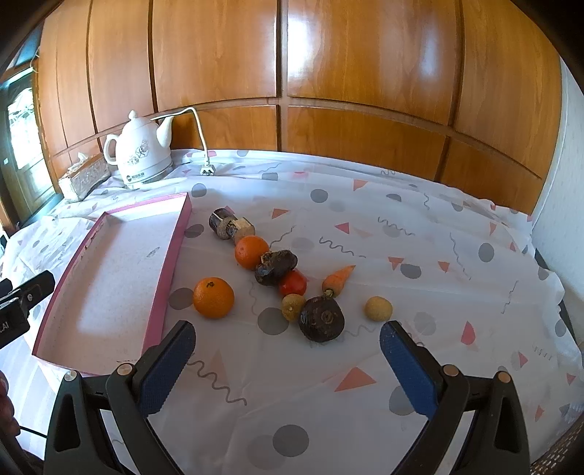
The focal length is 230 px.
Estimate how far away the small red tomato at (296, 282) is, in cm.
23.8
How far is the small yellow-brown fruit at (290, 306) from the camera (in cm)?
22.1
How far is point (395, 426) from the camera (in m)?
0.131
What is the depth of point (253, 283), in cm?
25.0
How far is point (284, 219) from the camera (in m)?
0.347
